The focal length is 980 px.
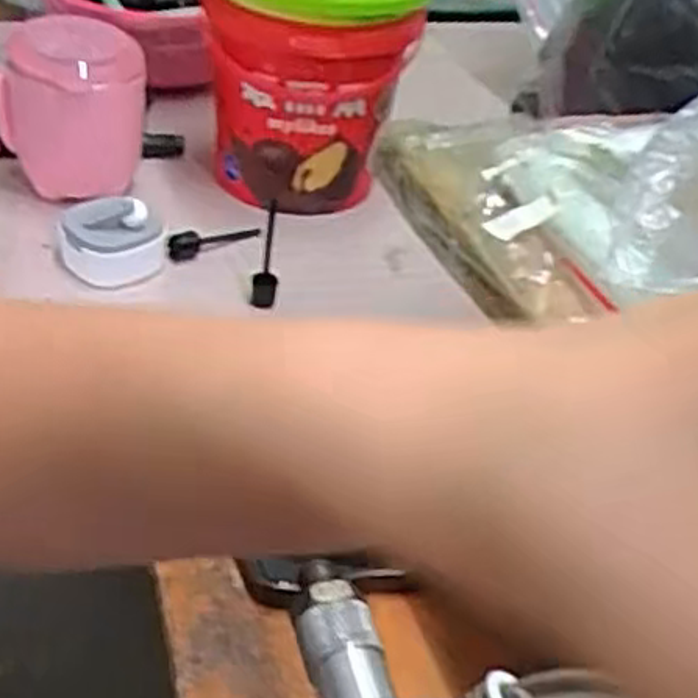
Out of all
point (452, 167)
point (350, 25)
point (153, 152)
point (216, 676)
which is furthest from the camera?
point (153, 152)

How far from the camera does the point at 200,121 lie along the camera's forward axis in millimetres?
711

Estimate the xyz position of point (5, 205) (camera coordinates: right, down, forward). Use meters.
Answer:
(-0.218, -0.091, 0.612)

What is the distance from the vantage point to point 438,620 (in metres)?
0.385

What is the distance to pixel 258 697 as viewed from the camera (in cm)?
34.7

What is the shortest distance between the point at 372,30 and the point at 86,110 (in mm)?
169

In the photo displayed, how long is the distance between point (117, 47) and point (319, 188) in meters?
0.145

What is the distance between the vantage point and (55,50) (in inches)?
21.42

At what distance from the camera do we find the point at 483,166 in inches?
14.90

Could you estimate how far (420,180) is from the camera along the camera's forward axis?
1.249 feet

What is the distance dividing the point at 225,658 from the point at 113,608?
2.507 feet

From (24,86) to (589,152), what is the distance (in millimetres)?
342

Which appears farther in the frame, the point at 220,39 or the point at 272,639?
the point at 220,39

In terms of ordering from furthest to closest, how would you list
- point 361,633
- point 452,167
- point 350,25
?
point 350,25
point 452,167
point 361,633

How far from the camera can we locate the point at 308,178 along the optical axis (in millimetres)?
599

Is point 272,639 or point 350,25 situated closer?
point 272,639

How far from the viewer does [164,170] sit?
643 millimetres

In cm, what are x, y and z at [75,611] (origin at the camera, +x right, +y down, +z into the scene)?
(-30.3, 29.1, 108.4)

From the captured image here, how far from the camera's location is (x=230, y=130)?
1.974 ft

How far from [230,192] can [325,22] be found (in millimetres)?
139

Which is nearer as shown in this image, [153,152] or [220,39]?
[220,39]

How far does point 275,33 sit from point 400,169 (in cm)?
17.4

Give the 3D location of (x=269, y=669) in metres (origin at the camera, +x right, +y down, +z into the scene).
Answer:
(-0.029, 0.115, 0.356)
